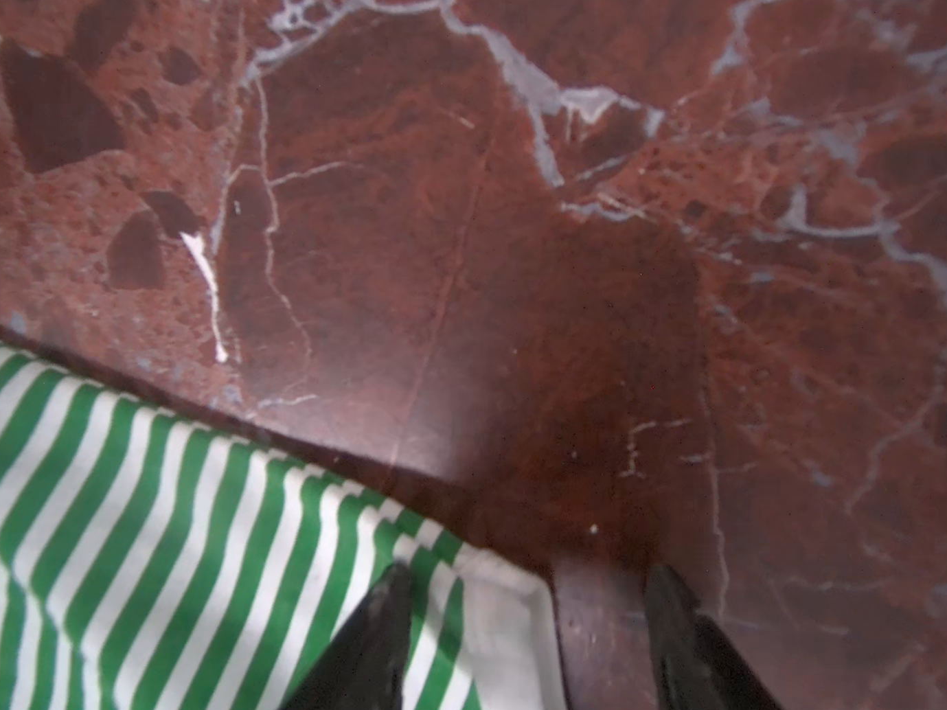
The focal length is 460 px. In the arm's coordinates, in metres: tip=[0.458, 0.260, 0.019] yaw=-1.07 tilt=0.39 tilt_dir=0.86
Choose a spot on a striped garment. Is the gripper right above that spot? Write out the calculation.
Striped garment: pixel (129, 570)
Going straight down, the gripper lands at: (517, 581)
Gap right in the picture ~ -0.089 m
Gap up in the picture ~ -0.004 m
Picture right, in the arm's axes = (cos(yaw), sin(yaw)) = (cos(-1.07), sin(-1.07)) = (0.480, -0.877)
Picture up, in the arm's axes = (-sin(yaw), cos(yaw)) = (0.877, 0.480)
Move = gap right * picture right + gap up * picture up = -0.089 * (0.480, -0.877) + (-0.004) * (0.877, 0.480) = (-0.046, 0.076) m
Goal = tip + move = (0.458, 0.260) + (-0.046, 0.076) = (0.412, 0.336) m
Length of the move = sqrt((-0.046)**2 + 0.076**2) = 0.089 m
Lined up (within 0.02 m)? 0.089 >= 0.02, so no
